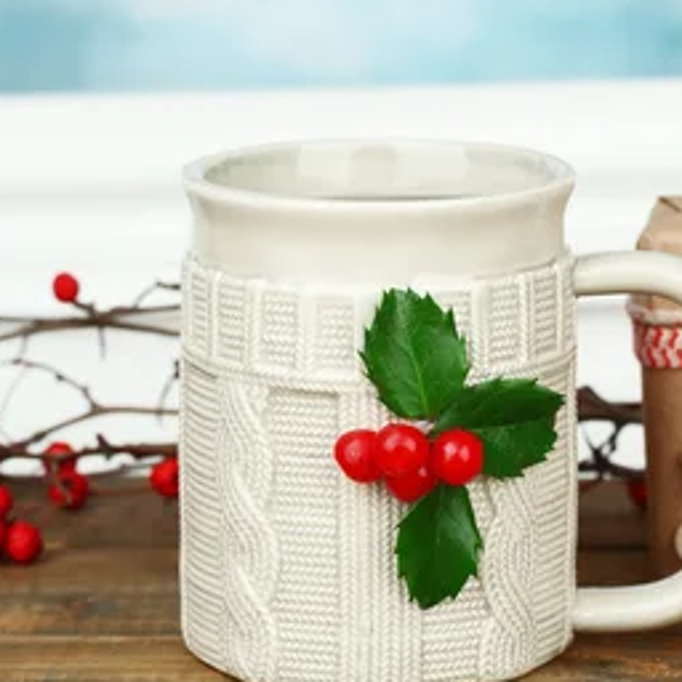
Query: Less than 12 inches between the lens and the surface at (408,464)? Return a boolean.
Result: False
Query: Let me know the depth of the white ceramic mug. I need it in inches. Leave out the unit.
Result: 26.8
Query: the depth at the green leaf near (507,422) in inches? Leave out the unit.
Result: 27.1
